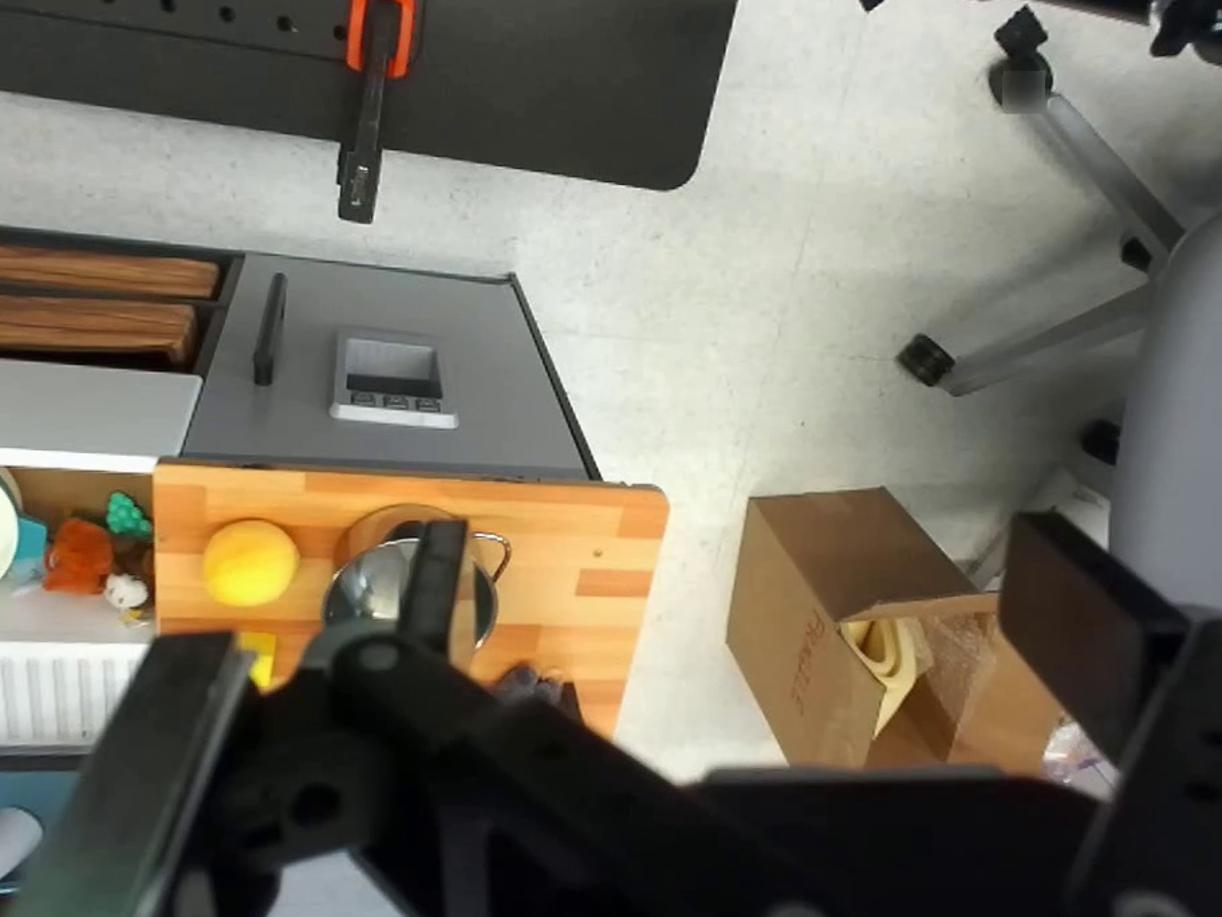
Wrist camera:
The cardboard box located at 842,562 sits 137.0 centimetres from the camera.
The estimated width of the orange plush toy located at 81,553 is 5.0 centimetres.
